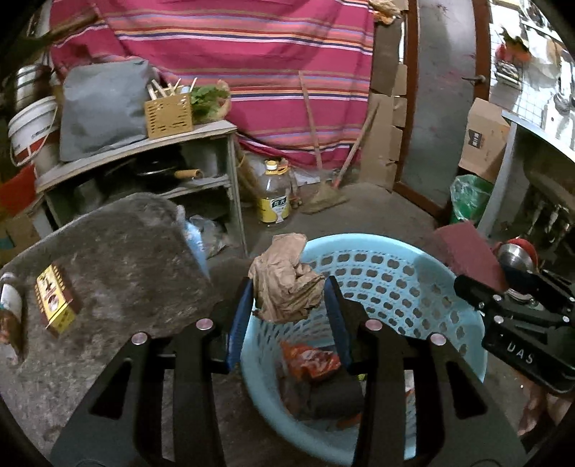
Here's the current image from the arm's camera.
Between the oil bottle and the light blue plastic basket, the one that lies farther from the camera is the oil bottle.
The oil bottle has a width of five inches.
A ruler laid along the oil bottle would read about twelve inches.
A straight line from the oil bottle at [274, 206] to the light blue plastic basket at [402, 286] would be thirty-two inches long.
